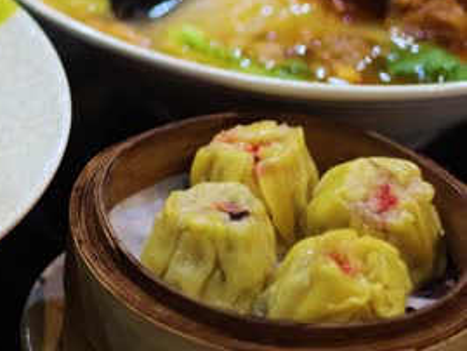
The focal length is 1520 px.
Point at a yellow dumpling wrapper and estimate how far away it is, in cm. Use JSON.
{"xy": [337, 280], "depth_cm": 41.7}
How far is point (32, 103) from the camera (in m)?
0.497
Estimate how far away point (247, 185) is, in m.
0.460
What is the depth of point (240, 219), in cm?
43.8
